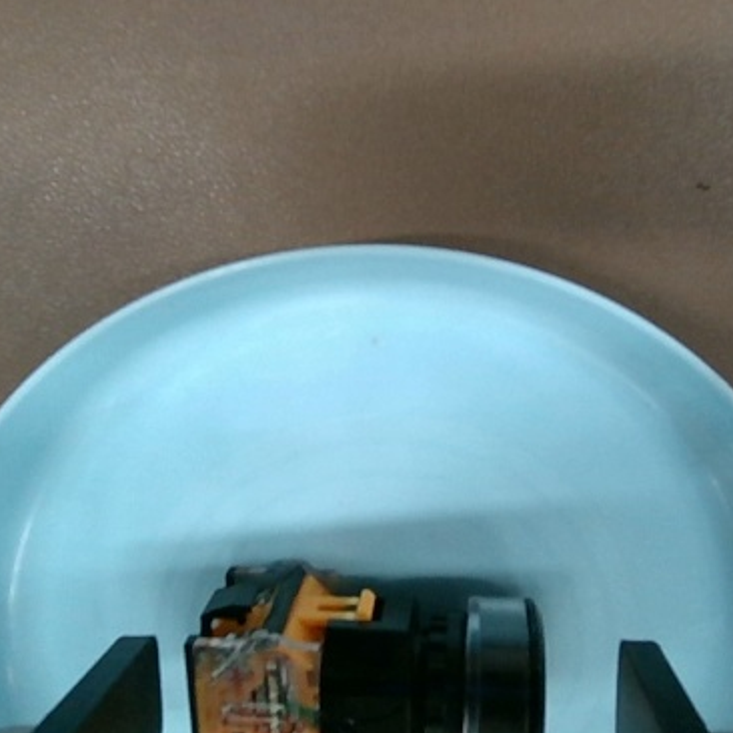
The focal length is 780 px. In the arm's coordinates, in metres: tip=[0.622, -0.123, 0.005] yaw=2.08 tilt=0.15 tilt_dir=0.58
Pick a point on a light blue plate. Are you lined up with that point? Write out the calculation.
Light blue plate: at (401, 411)
Where the gripper would land: (388, 682)
Gap right in the image ≈ 0.005 m
Gap up in the image ≈ 0.058 m
Image right, in the arm's axes = (cos(yaw), sin(yaw)) = (cos(2.08), sin(2.08)) = (-0.487, 0.873)
Image up, in the arm's axes = (-sin(yaw), cos(yaw)) = (-0.873, -0.487)
Move = gap right × image right + gap up × image up = 0.005 × (-0.487, 0.873) + 0.058 × (-0.873, -0.487) = (-0.053, -0.024) m
New position = tip + move = (0.622, -0.123) + (-0.053, -0.024) = (0.569, -0.147) m
Distance to move = √((-0.053)² + (-0.024)²) = 0.058 m
Lined up (within 0.02 m)? 0.058 ≥ 0.02, so no
